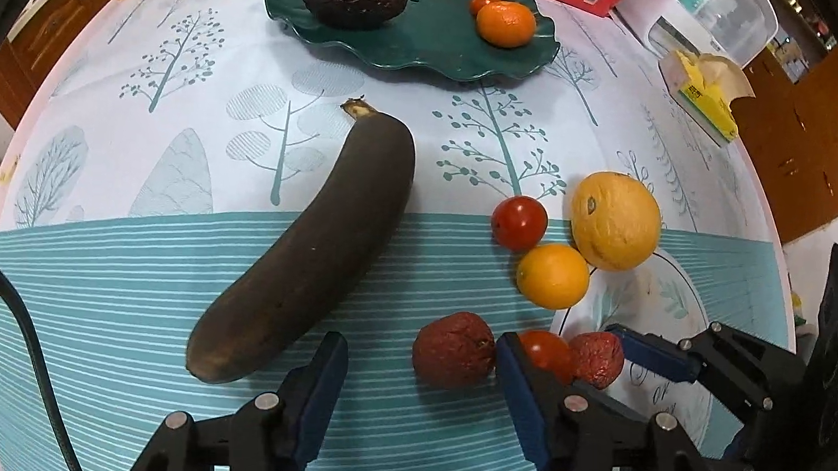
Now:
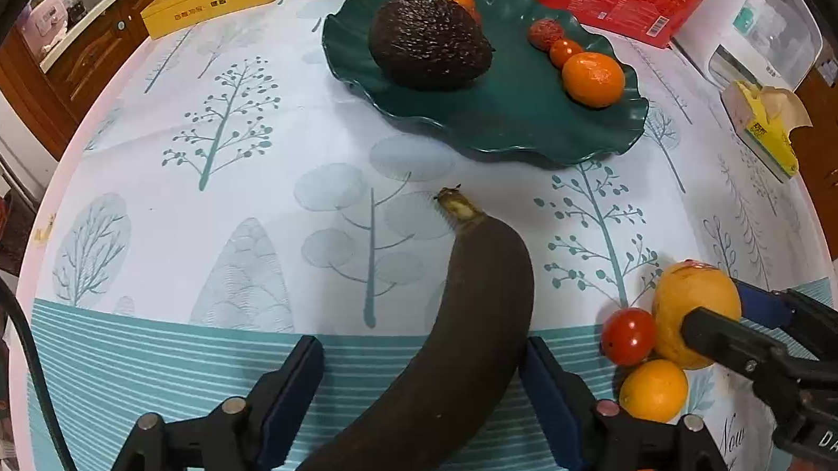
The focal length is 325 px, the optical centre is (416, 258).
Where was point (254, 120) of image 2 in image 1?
[200, 57]
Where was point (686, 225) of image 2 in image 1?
[595, 151]
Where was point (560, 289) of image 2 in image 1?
[451, 182]
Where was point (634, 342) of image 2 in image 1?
[523, 224]
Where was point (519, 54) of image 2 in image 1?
[441, 5]
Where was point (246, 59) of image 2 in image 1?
[199, 11]
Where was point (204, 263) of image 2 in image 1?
[146, 167]
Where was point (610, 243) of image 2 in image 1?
[507, 151]
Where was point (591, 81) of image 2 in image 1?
[499, 22]
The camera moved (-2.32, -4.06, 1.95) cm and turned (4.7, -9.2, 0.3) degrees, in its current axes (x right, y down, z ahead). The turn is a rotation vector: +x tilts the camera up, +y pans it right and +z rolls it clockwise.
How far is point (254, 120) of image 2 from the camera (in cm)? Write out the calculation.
In image 1: (200, 57)
Lens distortion: too large to triangulate
Depth ~ 16.7 cm
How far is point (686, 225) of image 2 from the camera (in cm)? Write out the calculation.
In image 1: (595, 151)
Lens distortion: too large to triangulate
Depth ~ 16.4 cm
